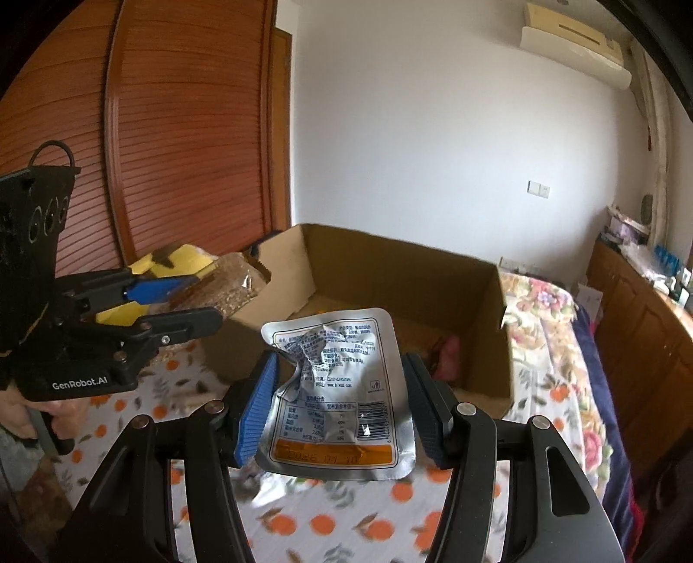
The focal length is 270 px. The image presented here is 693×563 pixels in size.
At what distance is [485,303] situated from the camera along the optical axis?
30.8 cm

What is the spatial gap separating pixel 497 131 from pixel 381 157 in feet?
2.89

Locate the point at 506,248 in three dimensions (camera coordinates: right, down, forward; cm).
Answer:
(123.8, -28.1, 167.8)

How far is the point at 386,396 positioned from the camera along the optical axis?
0.10m

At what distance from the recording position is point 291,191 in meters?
2.24

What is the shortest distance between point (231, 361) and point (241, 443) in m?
0.20

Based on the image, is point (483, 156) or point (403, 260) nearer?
point (403, 260)

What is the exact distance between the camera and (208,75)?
639 millimetres

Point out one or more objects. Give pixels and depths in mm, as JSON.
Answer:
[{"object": "orange date strip", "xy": [333, 453], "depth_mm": 89}]

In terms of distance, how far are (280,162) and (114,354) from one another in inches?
84.75

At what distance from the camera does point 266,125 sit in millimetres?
996

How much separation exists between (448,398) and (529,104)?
2055 mm

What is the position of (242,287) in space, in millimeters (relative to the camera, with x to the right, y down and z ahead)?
(-60, 1, 158)

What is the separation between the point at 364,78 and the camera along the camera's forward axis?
5.030ft

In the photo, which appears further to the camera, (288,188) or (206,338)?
(288,188)

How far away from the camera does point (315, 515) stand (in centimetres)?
16.5

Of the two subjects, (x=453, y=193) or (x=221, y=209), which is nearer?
(x=221, y=209)

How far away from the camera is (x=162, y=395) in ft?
0.84
